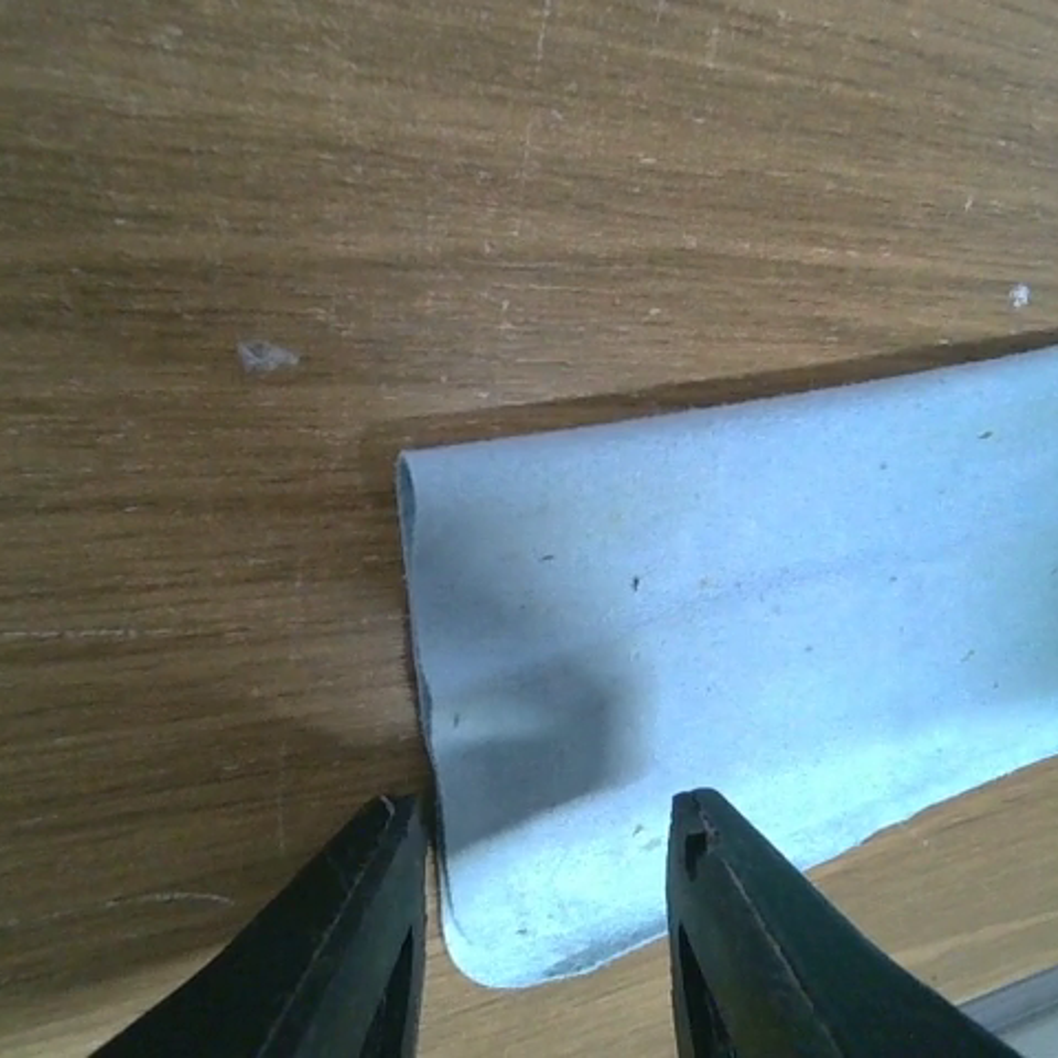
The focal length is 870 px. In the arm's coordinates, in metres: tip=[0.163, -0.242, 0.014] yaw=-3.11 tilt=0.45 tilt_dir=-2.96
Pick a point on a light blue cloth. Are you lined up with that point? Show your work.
Light blue cloth: at (834, 607)
Where the gripper would land: (522, 815)
Gap right in the image ≈ 0.044 m
Gap up in the image ≈ 0.018 m
Image right, in the arm's axes = (cos(yaw), sin(yaw)) = (cos(-3.11), sin(-3.11)) = (-1.000, -0.032)
Image up, in the arm's axes = (-sin(yaw), cos(yaw)) = (0.032, -1.000)
Move = gap right · image right + gap up · image up = 0.044 · (-1.000, -0.032) + 0.018 · (0.032, -1.000) = (-0.043, -0.019) m
New position = tip + move = (0.163, -0.242) + (-0.043, -0.019) = (0.120, -0.261) m
Distance to move = √((-0.043)² + (-0.019)²) = 0.047 m
Lined up (within 0.02 m)? 0.047 ≥ 0.02, so no
